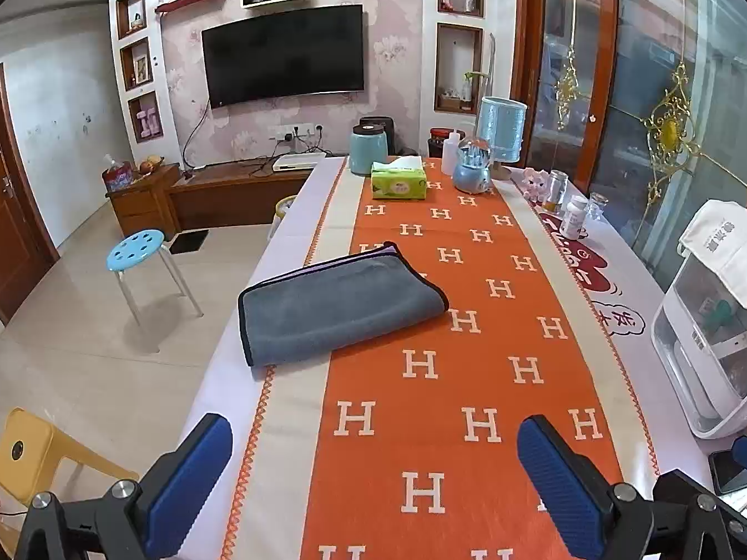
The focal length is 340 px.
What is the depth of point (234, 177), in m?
2.03
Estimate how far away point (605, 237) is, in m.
0.73
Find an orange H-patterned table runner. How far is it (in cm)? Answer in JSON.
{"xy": [383, 492], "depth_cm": 32.5}
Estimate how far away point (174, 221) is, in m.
2.18
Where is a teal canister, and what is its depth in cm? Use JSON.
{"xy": [368, 148], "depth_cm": 86.4}
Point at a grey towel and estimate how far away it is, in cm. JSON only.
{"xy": [309, 311], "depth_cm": 50.6}
